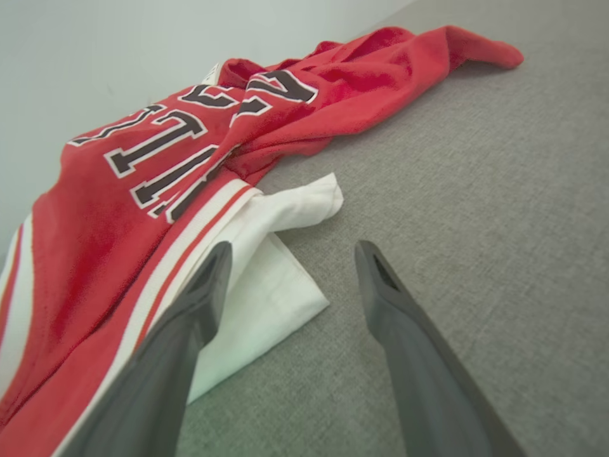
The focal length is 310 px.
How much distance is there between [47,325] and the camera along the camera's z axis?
0.127 metres

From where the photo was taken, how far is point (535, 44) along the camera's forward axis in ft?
0.836

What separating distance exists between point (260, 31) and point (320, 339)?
0.507 m

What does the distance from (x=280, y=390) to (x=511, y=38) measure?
33.6 centimetres

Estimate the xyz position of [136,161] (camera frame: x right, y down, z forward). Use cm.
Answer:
(-8.9, -3.6, 16.2)

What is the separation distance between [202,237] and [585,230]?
0.166m

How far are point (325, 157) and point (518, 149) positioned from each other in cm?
10.8

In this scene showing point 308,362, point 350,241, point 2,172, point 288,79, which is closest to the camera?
point 308,362

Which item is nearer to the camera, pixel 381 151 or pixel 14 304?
pixel 14 304

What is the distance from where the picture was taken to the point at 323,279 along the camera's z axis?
5.53 inches

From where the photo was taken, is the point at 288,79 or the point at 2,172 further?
the point at 2,172

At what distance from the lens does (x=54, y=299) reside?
0.426 ft

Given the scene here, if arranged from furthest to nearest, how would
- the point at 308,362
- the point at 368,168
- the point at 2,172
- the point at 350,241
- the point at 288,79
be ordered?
the point at 2,172, the point at 288,79, the point at 368,168, the point at 350,241, the point at 308,362

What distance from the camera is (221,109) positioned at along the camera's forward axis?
0.200m

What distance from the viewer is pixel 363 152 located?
0.200 meters

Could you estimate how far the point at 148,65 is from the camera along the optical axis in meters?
0.399

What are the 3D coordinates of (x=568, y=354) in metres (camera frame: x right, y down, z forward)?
(0.086, 0.041, 0.104)

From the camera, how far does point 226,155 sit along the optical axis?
0.611ft

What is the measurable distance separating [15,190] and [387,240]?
0.450 m

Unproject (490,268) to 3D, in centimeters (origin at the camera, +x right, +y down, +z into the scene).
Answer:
(7.4, 1.6, 12.8)

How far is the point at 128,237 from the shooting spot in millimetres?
155

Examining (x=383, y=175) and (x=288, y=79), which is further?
(x=288, y=79)

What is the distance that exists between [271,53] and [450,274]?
50.1 cm
